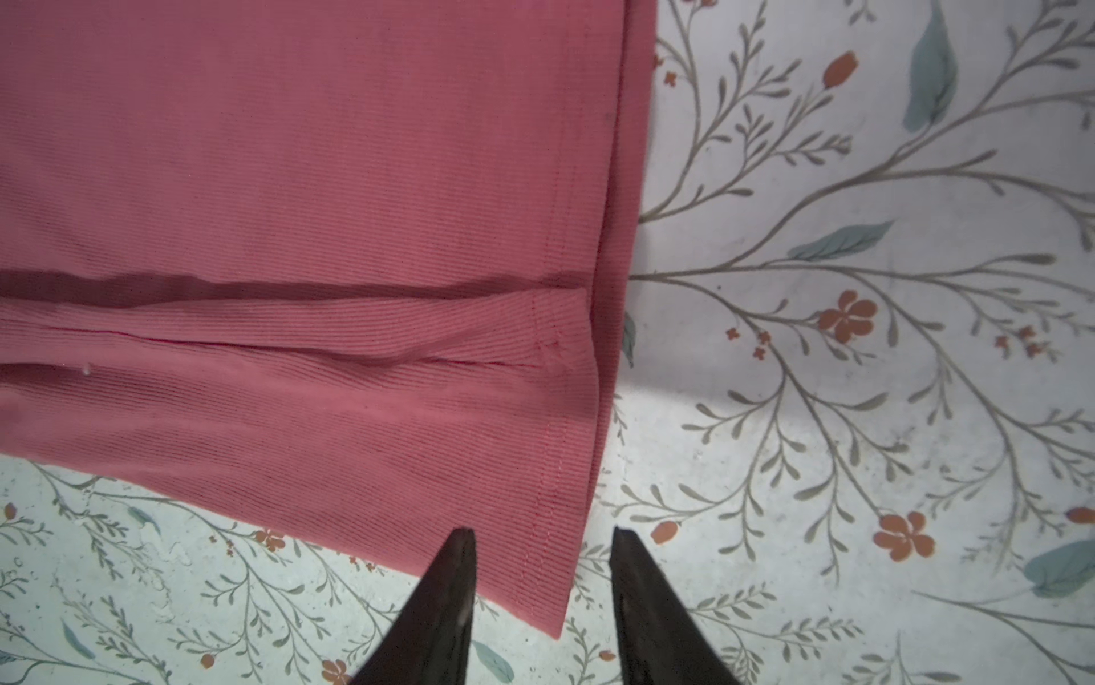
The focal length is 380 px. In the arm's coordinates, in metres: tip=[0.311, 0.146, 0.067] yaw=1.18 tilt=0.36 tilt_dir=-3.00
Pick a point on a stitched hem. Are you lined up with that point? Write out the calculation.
Stitched hem: pixel (551, 463)
Going straight down, the gripper lands at: (564, 459)
Offset right in the picture ~ -0.005 m
Offset up in the picture ~ -0.002 m
Picture right, in the arm's axes = (cos(yaw), sin(yaw)) = (cos(1.18), sin(1.18)) = (0.381, 0.925)
Picture up, in the arm's axes = (-sin(yaw), cos(yaw)) = (-0.925, 0.381)
Move = offset right * picture right + offset up * picture up = -0.005 * (0.381, 0.925) + (-0.002) * (-0.925, 0.381) = (0.000, -0.005) m
New position = tip + move = (0.311, 0.146) + (0.000, -0.005) = (0.311, 0.141) m
Distance to move = sqrt(0.000**2 + (-0.005)**2) = 0.005 m
Lined up (within 0.02 m)? 0.005 < 0.02, so yes
